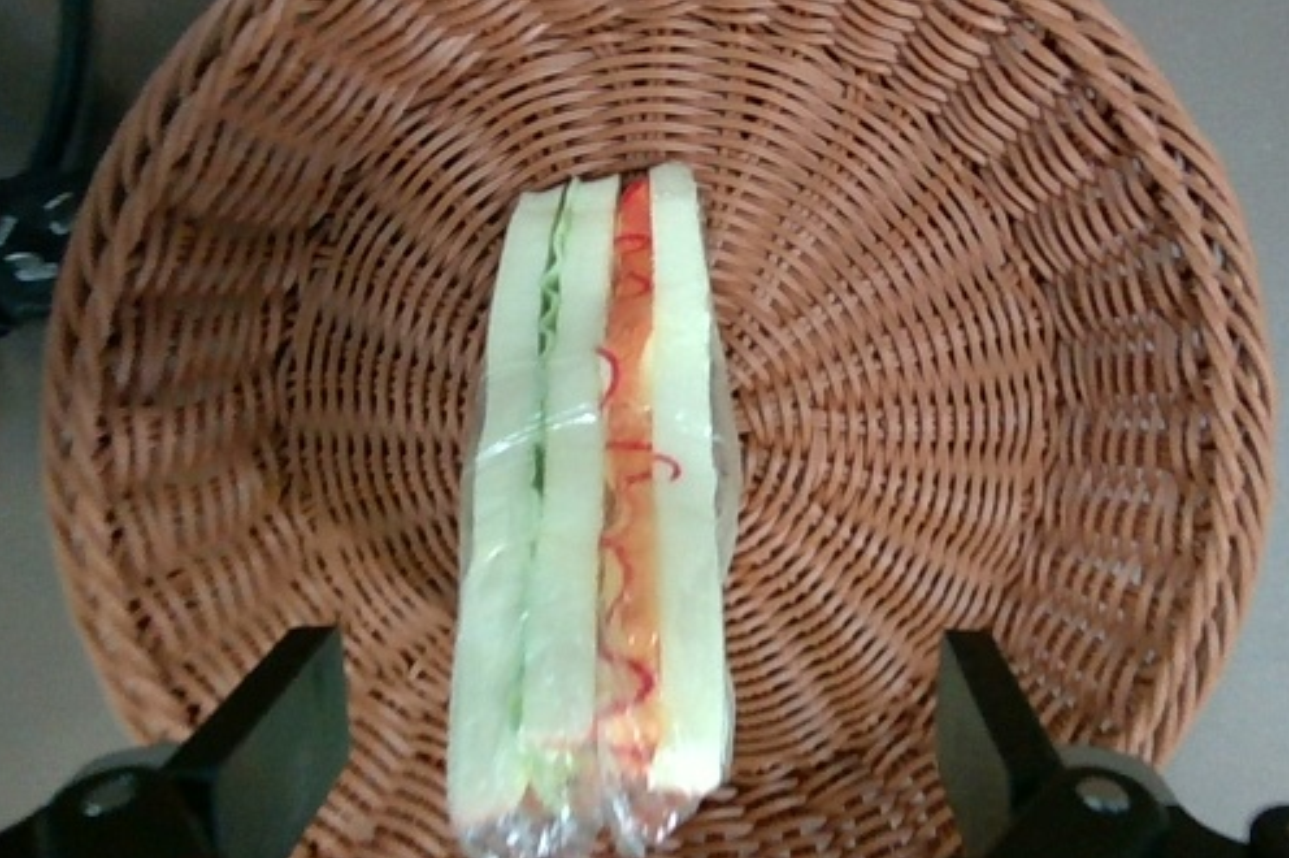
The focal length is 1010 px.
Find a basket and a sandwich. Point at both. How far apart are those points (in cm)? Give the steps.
Basket: pixel (1030, 204), depth ≈ 27.0 cm
Sandwich: pixel (593, 516), depth ≈ 19.4 cm
Gap in the image plane ≈ 12.8 cm
Depth gap = 27.0 - 19.4 = 7.6 cm
Straight-line distance = √(gap in the image plane² + depth gap²) = √(12.8² + 7.6²) = 14.9 cm
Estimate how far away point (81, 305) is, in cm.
23.2
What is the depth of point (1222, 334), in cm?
23.6
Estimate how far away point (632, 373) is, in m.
0.213
